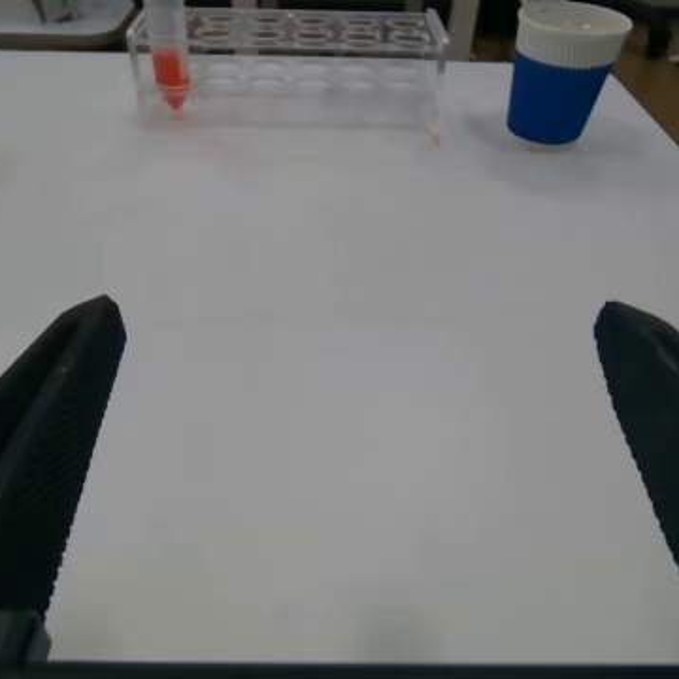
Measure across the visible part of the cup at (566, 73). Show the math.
Real size ≈ 6.7 cm
Edge pixels: (513, 68), (606, 78)
Apparent size = sqrt((606 - 513)^2 + (78 - 68)^2) = 94 px
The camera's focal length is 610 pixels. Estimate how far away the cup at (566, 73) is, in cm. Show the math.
Depth = focal length * real size / apparent size = 610 * 6.7 / 94 = 43.5 cm
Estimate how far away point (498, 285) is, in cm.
36.0
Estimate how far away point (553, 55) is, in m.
0.427
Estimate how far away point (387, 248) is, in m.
0.385
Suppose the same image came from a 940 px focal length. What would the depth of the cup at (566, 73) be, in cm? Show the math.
Depth = focal length * real size / apparent size = 940 * 6.7 / 94 = 67.0 cm
